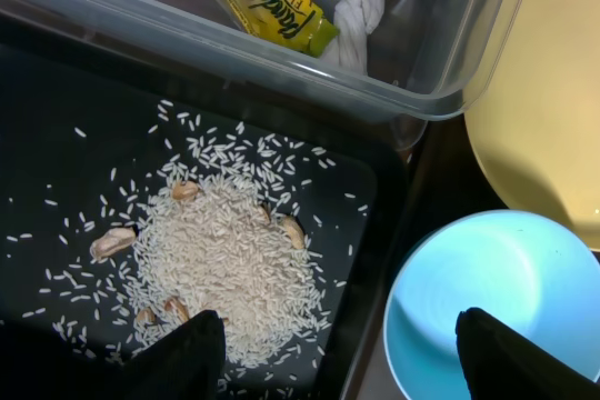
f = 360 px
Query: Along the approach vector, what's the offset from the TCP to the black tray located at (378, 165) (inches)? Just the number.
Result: 5.4
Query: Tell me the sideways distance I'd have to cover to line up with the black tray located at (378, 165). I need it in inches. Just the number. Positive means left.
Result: -1.0
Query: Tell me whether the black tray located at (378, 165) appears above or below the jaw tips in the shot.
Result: above
